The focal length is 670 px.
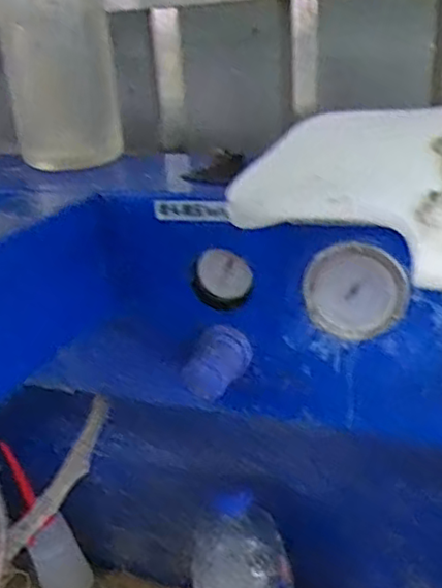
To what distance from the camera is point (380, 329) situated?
0.393 m

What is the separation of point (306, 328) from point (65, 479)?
0.183 meters

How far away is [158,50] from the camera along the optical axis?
0.504 m

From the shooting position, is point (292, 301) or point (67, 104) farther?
point (67, 104)

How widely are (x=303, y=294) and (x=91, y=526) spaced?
0.424 m

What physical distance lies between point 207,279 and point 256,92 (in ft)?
0.973

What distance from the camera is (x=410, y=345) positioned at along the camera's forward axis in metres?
0.394

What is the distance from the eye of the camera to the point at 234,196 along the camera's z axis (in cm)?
34.3

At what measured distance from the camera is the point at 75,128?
19.19 inches

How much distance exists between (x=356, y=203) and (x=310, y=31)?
0.220m

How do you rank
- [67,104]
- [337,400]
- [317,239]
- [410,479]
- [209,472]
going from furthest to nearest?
[209,472], [410,479], [67,104], [337,400], [317,239]

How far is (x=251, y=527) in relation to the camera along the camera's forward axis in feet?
1.837

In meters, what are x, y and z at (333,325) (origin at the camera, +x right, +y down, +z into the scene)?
(0.067, 0.019, 0.403)

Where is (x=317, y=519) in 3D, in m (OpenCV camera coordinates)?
(0.086, 0.203, 0.593)

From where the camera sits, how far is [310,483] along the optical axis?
58.5cm

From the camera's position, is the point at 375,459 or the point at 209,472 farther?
the point at 209,472

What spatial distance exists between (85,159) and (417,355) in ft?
0.888

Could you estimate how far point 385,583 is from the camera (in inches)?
23.10

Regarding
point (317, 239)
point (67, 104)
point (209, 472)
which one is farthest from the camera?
point (209, 472)

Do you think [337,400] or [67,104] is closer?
[337,400]

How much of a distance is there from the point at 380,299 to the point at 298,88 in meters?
0.177

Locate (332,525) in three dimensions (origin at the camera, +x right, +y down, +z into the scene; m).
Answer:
(0.099, 0.207, 0.589)

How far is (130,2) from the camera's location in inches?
19.29
